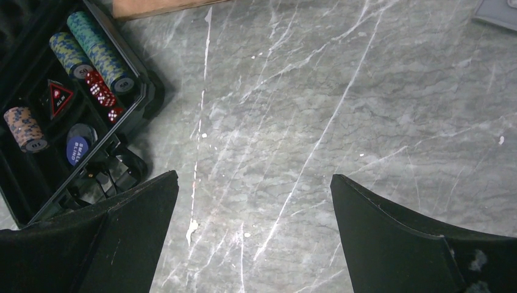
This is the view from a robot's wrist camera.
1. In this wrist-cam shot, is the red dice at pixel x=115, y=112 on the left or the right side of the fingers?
Left.
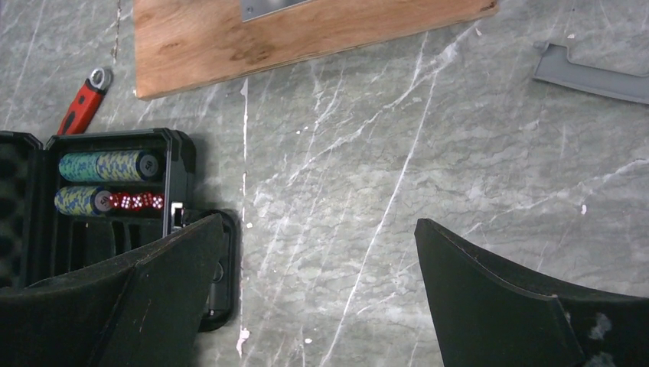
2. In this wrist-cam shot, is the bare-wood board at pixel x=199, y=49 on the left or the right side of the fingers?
Left.
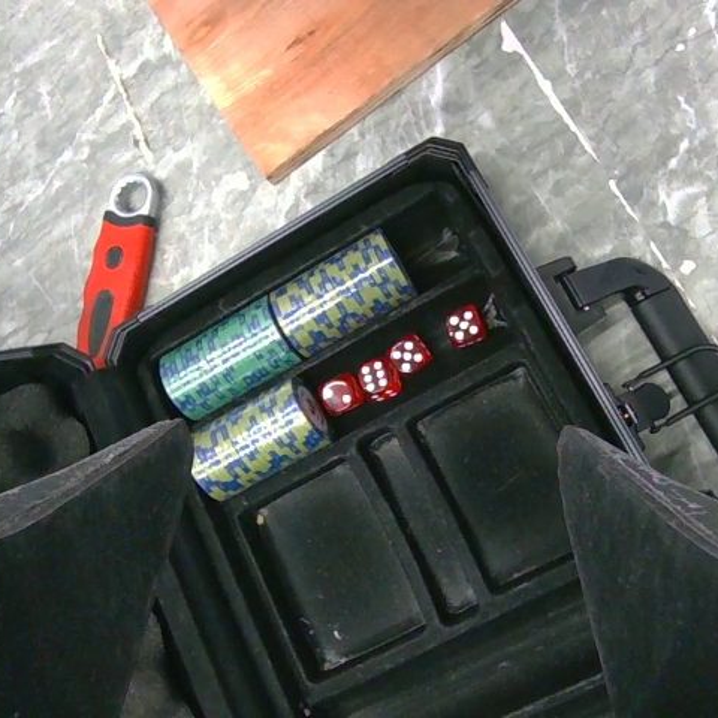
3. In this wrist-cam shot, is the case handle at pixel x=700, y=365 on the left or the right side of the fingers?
Right.
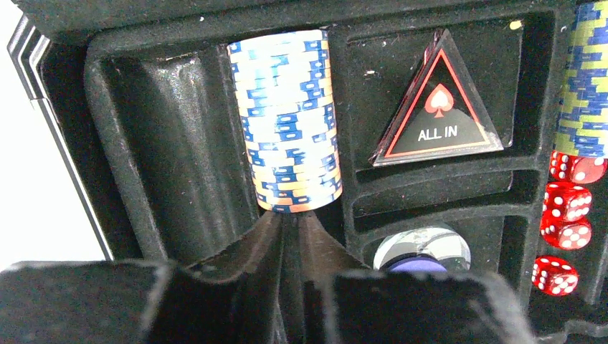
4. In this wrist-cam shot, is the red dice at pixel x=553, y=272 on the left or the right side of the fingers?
Right.
